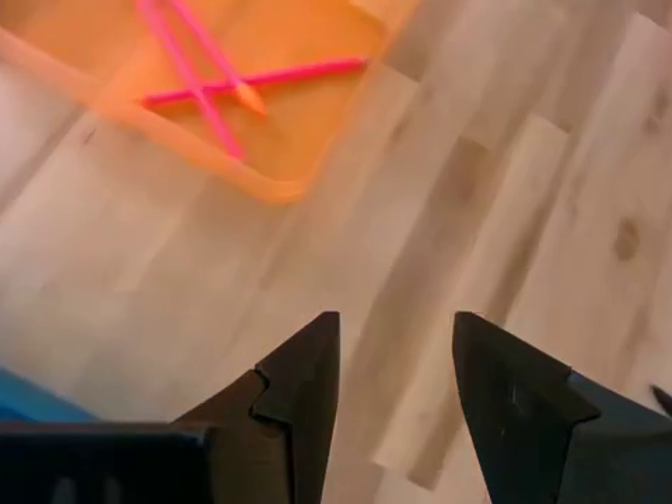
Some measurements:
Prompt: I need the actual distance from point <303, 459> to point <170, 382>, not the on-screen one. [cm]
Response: Roughly 23.4cm.

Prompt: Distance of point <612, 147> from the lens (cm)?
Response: About 35.2cm.

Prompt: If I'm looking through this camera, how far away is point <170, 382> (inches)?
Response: Roughly 10.9in.

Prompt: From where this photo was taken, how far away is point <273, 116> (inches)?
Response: It's roughly 12.6in from the lens.

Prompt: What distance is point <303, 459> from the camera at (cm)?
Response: I'd say 6.6cm.

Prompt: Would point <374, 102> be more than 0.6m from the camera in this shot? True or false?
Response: False

